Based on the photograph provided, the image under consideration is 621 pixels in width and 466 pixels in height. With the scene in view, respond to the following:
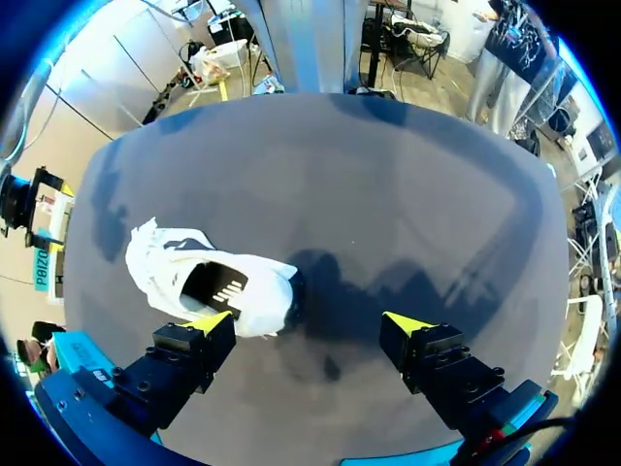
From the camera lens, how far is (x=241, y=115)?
326 mm

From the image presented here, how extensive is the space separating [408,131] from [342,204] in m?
0.184

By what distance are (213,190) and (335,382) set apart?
1.088 feet

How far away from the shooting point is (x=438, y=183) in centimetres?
26.0

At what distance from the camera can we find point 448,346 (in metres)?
0.062

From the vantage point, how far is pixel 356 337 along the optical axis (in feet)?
0.759

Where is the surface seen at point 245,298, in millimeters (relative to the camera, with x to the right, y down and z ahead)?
(-48, 46, 146)

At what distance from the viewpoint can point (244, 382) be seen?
230 mm

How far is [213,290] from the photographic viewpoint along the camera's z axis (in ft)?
0.717

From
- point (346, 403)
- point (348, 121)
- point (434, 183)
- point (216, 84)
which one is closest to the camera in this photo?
point (346, 403)

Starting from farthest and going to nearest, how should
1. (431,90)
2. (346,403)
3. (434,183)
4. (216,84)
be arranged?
(216,84) > (431,90) > (434,183) > (346,403)

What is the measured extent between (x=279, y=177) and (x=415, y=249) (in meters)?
0.214

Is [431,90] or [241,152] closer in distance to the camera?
[241,152]

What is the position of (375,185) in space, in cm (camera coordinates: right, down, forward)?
(9.2, -7.2, 26.9)

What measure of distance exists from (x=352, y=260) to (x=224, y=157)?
10.31 inches

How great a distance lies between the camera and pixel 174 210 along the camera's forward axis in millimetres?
299

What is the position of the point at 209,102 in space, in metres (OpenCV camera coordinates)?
(-0.909, -1.235, 1.409)

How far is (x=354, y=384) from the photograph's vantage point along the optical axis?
216 mm

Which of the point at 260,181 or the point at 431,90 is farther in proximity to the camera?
the point at 431,90

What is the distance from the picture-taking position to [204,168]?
0.308 m

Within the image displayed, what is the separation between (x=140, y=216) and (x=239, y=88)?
170.7 cm

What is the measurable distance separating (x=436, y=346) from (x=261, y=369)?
0.812 feet

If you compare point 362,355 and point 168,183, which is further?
point 168,183
